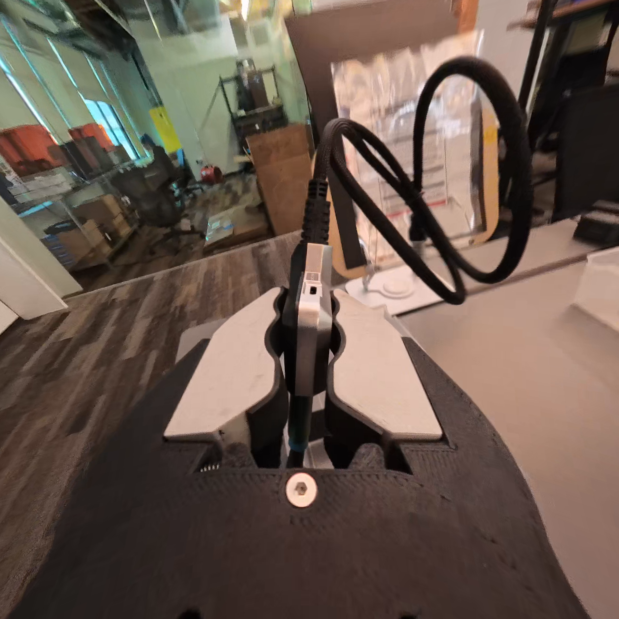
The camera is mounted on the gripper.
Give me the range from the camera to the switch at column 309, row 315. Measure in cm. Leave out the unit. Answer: 9.8
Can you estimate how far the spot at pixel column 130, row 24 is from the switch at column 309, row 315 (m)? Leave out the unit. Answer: 7.357
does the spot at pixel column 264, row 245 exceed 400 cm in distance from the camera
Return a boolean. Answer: false
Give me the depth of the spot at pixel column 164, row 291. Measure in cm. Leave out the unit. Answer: 243.3
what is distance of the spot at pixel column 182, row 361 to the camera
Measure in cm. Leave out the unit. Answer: 8.4
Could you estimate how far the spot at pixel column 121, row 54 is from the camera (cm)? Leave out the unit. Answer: 477.4
